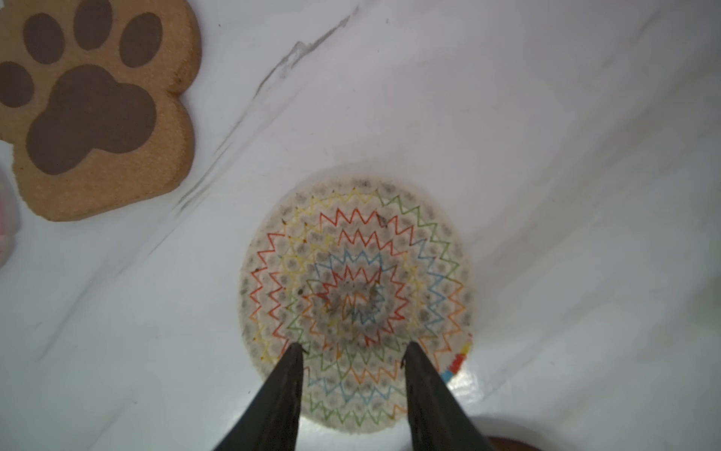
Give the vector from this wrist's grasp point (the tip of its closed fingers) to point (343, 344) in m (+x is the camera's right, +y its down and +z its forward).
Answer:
(-0.002, 0.004, 0.019)

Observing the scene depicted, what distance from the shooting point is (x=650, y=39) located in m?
0.105

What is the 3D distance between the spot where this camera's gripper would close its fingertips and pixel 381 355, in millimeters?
25

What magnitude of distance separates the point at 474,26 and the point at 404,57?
1.27 inches

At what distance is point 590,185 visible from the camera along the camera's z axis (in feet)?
0.352

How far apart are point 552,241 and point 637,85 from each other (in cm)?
7.0

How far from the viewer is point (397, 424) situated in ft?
0.376

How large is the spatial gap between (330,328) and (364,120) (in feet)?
0.293

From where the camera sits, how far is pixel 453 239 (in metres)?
0.112

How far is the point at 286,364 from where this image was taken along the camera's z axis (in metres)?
0.080

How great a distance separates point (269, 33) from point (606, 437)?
0.223m

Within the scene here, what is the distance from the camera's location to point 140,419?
0.125m

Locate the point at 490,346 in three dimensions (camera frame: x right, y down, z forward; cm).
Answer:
(6.2, 5.5, 11.1)

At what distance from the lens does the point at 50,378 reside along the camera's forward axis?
129 mm

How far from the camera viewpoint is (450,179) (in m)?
0.112

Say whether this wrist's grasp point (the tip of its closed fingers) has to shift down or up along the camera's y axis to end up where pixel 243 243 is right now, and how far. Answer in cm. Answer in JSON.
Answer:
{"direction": "up", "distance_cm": 3.7}

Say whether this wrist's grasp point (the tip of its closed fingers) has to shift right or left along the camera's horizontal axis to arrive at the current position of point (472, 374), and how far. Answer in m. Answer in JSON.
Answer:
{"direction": "right", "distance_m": 0.055}

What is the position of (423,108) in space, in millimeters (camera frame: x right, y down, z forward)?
(32, -44, 113)

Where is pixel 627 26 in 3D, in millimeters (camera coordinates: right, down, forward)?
(116, -73, 105)

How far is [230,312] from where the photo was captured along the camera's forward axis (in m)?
0.120

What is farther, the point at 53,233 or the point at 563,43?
the point at 53,233

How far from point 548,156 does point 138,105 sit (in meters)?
0.186

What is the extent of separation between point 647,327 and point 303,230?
0.497 ft
